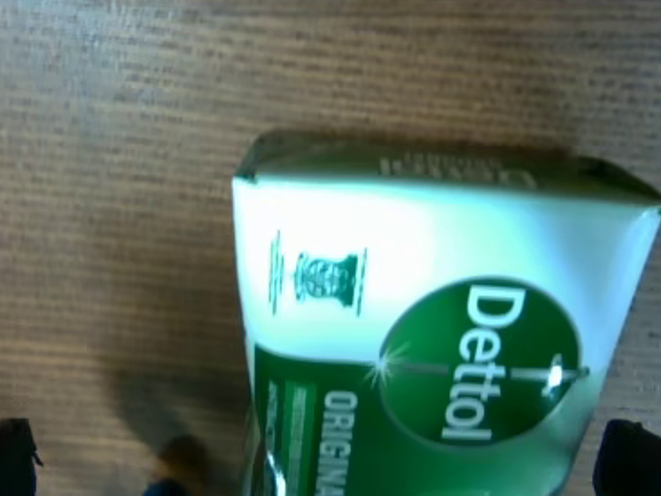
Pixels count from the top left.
[request] Describe the move, relative to the hand, that would put the fingertips at the green Dettol soap pack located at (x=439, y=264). Answer in centimetres.
[reply] Head 1.7 cm to the right, 3.6 cm up and 0.3 cm back.
